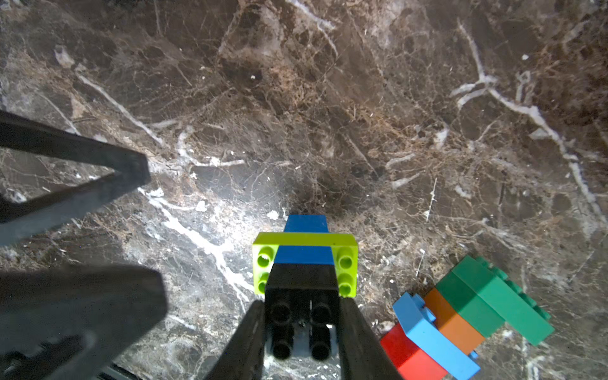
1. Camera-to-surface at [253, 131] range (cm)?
Somewhere near 17.4 cm.
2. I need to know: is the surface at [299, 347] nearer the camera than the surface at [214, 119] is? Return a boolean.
true
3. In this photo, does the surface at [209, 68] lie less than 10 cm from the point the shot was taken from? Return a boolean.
false
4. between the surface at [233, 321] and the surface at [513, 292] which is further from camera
I'd go with the surface at [233, 321].
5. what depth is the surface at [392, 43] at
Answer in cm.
15.9 cm, roughly.
